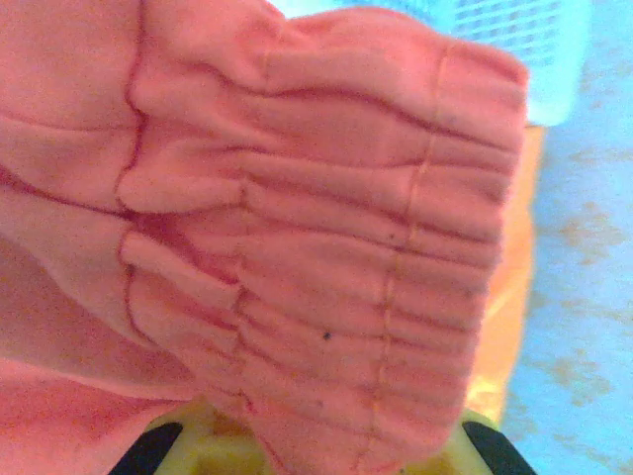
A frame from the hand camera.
the gathered elastic waistband at <326, 248>–pixel <598, 369> distance - 0.41 meters
pixel <576, 225> to pixel <617, 149> dist - 0.07 meters
pixel <571, 198> to pixel <497, 341> straight line - 0.17 meters
distance camera to the gathered elastic waistband at <326, 248> - 0.06 meters
